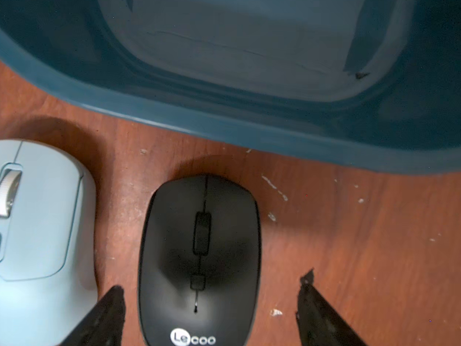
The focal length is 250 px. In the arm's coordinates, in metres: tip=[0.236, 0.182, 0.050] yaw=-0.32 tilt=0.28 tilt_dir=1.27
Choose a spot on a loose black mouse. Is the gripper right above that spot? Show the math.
Loose black mouse: pixel (201, 232)
Going straight down, the gripper lands at: (219, 276)
Offset right in the image ≈ -0.008 m
Offset up in the image ≈ 0.018 m
Image right, in the arm's axes = (cos(yaw), sin(yaw)) = (cos(-0.32), sin(-0.32)) = (0.949, -0.315)
Image up, in the arm's axes = (-sin(yaw), cos(yaw)) = (0.315, 0.949)
Move = offset right × image right + offset up × image up = -0.008 × (0.949, -0.315) + 0.018 × (0.315, 0.949) = (-0.002, 0.020) m
Goal = tip + move = (0.236, 0.182) + (-0.002, 0.020) = (0.234, 0.202) m
Distance to move = √((-0.002)² + 0.020²) = 0.02010 m
Lined up (within 0.02 m)? 0.02010 ≥ 0.02, so no
